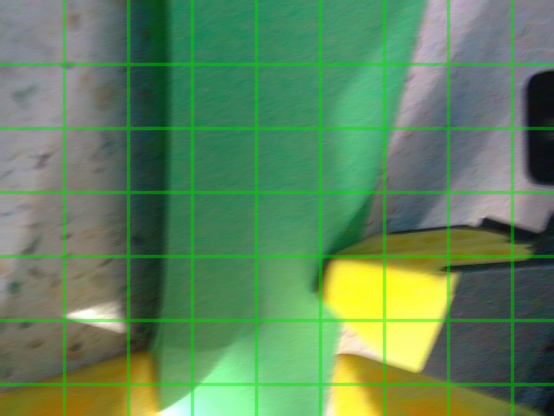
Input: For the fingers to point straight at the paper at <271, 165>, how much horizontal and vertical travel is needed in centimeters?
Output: right by 0.6; up by 4.0
